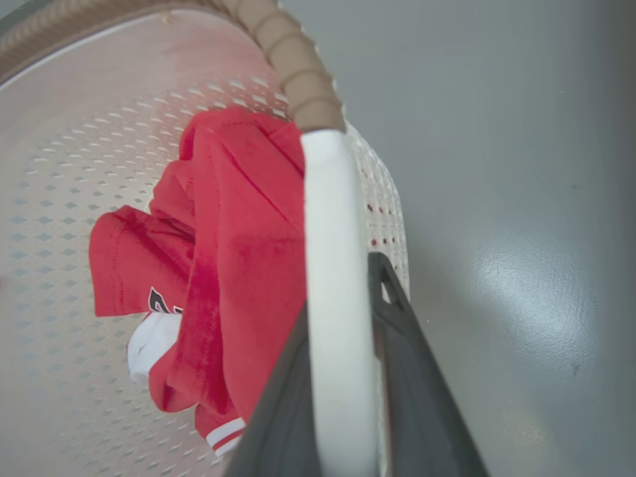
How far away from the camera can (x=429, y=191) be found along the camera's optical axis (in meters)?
0.293

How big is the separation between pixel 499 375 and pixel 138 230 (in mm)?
283

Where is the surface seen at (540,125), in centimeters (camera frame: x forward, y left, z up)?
(26.1, -19.1, 9.7)

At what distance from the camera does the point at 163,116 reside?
0.190m

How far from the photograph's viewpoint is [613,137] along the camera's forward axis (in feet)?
0.771

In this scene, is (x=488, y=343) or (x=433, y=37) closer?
(x=488, y=343)

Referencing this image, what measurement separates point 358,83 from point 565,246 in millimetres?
255

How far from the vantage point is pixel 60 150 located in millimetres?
199

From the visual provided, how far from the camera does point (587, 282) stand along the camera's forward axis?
0.757ft

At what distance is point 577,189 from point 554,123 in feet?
0.197

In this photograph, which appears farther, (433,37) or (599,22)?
(433,37)

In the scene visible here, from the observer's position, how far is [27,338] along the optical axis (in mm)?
215

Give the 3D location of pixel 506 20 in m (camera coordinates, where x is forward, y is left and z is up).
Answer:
(0.285, -0.177, 0.206)

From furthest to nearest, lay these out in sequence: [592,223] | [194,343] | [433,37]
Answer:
[433,37] → [592,223] → [194,343]

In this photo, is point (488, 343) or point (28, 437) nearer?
point (28, 437)

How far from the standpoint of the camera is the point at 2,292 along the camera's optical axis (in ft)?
0.685

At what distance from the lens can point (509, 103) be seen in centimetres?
27.5

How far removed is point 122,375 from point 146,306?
77 millimetres

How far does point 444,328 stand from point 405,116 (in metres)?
0.207

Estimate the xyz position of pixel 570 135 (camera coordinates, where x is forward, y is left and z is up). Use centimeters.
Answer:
(25.0, -20.9, 8.6)

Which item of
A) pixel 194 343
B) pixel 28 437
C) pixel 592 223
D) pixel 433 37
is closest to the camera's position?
pixel 194 343

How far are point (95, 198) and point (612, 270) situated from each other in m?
0.375

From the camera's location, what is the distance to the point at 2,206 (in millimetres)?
200
